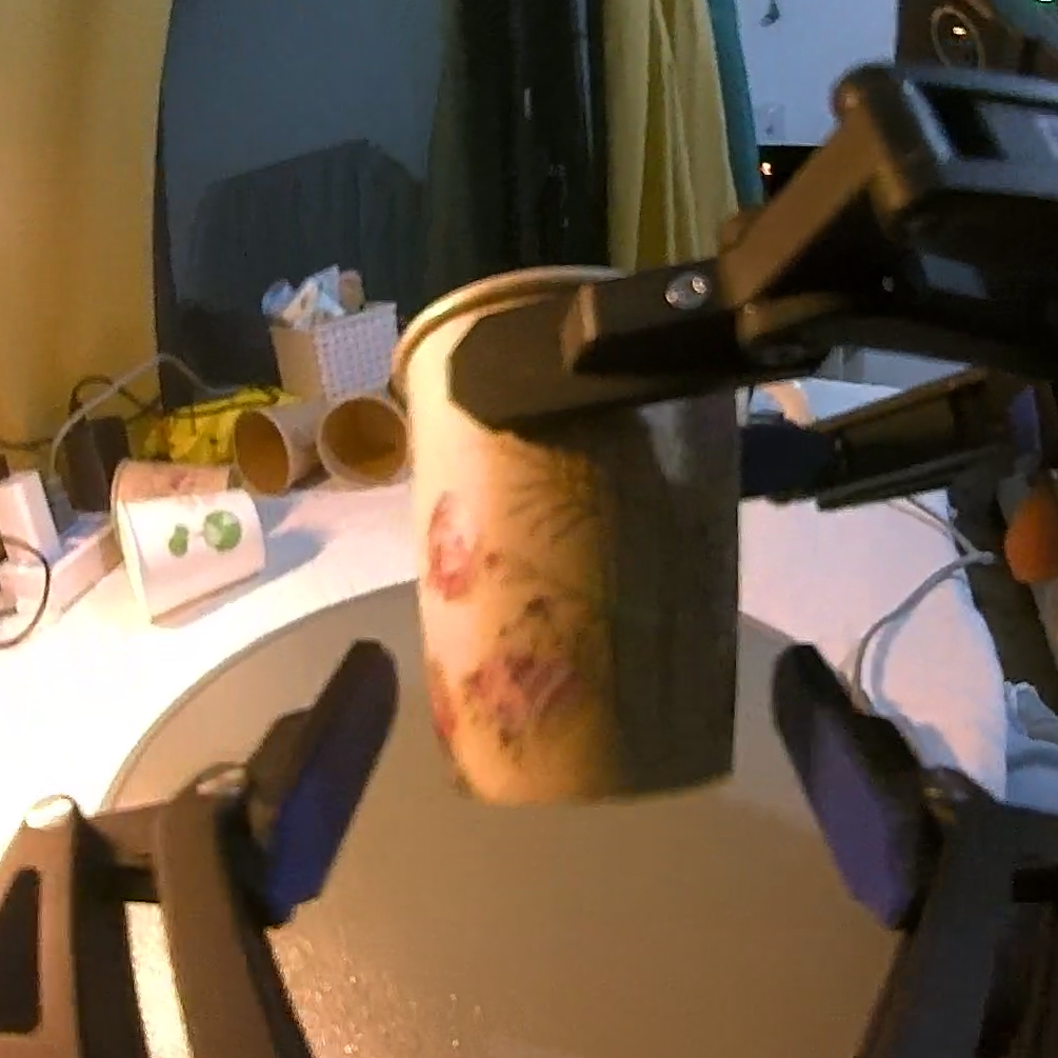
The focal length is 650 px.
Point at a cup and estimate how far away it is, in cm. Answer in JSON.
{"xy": [580, 581], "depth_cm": 9.4}
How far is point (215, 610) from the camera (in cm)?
32.9
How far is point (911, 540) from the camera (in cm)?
36.8
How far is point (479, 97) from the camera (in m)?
1.092
